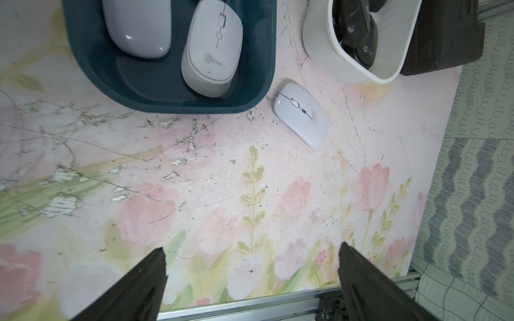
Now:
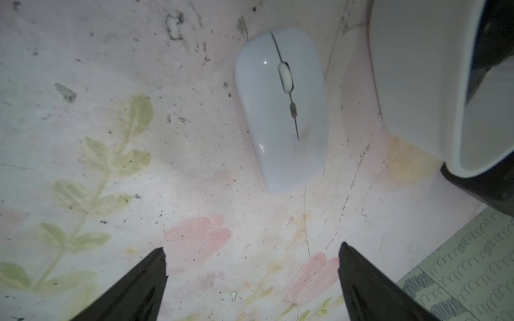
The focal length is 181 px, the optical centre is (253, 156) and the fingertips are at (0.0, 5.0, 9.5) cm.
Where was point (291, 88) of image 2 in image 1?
[298, 105]
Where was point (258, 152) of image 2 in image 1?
[300, 135]
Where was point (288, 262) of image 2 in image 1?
[348, 183]
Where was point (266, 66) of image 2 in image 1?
[285, 104]
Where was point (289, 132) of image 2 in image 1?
[307, 119]
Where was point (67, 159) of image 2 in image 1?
[240, 185]
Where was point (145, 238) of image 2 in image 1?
[277, 205]
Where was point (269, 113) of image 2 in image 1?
[296, 118]
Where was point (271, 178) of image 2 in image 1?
[311, 143]
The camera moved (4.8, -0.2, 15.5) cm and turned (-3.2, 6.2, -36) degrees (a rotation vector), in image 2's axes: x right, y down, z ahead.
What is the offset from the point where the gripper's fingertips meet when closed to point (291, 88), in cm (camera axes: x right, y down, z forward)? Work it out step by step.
Same point in image 1: (298, 105)
Lens distortion: small, but non-square pixels can throw off triangulation
Estimated depth ≈ 10.6 cm
Right of the camera ≈ 2.3 cm
Down from the camera ≈ -3.7 cm
From the fingertips = (right, down, depth) - fingertips = (2.3, -3.7, 10.6) - (0.0, 5.0, 9.5) = (2.3, -8.7, 1.1) cm
If I closed now, would that point be between the fingertips? no
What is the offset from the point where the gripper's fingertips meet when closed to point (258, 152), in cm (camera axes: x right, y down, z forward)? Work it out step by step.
Same point in image 1: (300, 135)
Lens distortion: small
Without the rotation = (300, 135) rotated by (3.2, -6.2, 36) degrees = (287, 151)
Disparity in x = 287 - 258 = 29 px
Pixels from centre = 287 - 253 = 34 px
Depth = (focal length * move right - pixels from centre * move ahead) / disparity = (181 * 4.8 - 34 * 15.5) / 29 = (868.8 - 527) / 29 = 341.8 / 29 = 11.8 cm
Right of the camera = (x - centre x) * depth / focal length = (258 - 253) * 11.8 / 181 = 0.3 cm
Down from the camera = (y - centre y) * depth / focal length = (152 - 156) * 11.8 / 181 = -0.3 cm
From the fingertips = (right, down, depth) - fingertips = (0.3, -0.3, 11.8) - (0.0, 5.0, 9.5) = (0.3, -5.3, 2.3) cm
If I closed now, would that point be between the fingertips? no
